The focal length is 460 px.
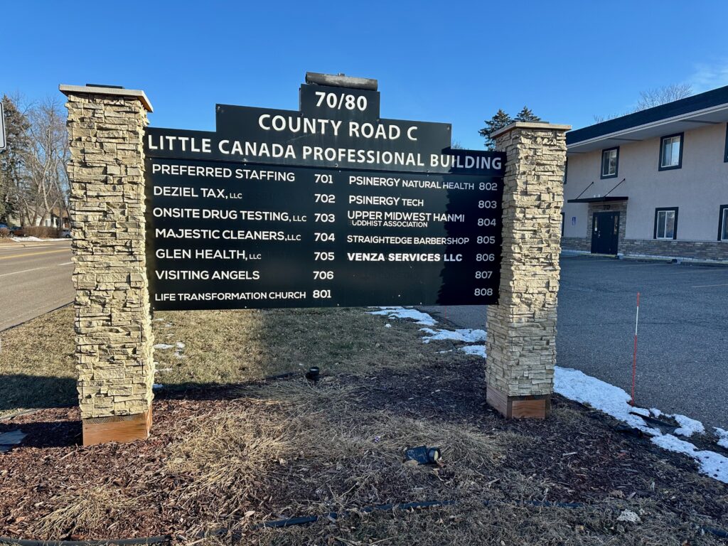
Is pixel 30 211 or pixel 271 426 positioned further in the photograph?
pixel 30 211

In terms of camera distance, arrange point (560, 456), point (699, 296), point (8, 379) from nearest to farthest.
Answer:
point (560, 456) < point (8, 379) < point (699, 296)

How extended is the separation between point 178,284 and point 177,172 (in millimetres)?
926

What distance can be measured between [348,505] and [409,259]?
7.24 ft

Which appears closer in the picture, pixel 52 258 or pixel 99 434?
pixel 99 434

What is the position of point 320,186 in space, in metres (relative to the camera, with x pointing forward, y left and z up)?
(4.06, 0.39, 0.76)

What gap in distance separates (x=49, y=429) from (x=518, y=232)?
174 inches

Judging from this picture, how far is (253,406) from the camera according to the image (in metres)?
4.45

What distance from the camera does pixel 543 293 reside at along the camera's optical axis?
166 inches

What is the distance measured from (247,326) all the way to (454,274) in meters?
5.03

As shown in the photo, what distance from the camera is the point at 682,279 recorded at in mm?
15828

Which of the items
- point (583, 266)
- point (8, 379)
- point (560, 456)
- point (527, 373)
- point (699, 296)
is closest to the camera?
point (560, 456)

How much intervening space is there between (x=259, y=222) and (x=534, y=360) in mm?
2775

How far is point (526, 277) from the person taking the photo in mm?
4199

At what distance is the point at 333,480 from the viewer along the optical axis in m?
3.12

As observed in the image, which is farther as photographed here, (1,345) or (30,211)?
(30,211)

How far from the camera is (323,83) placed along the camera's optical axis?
157 inches

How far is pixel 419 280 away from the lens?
14.3 ft

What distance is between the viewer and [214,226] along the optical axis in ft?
12.7

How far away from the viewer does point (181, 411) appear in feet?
14.1

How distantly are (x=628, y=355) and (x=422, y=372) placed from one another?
3.21 m

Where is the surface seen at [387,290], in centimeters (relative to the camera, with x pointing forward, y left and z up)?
(429, -22, -16)

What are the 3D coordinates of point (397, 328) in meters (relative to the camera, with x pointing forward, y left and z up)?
(8.13, -0.60, -0.99)
